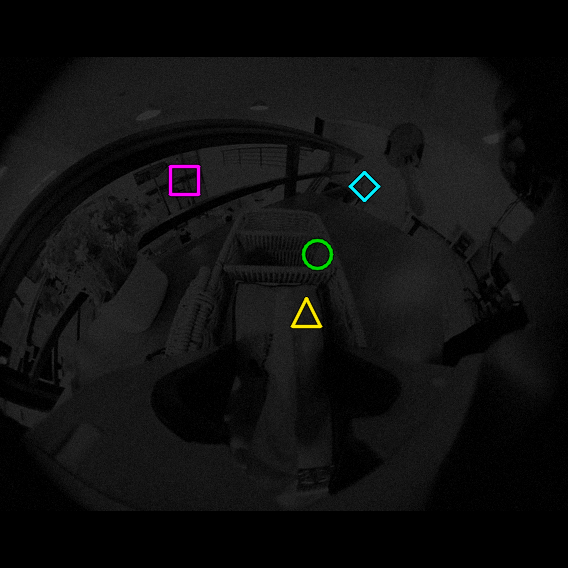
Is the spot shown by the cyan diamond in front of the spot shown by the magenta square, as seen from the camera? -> Yes
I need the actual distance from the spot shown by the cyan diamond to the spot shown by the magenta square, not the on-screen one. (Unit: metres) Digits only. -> 8.560
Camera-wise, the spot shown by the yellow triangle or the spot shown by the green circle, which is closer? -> spot shown by the yellow triangle
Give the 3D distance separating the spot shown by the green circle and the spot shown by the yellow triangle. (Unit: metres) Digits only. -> 0.109
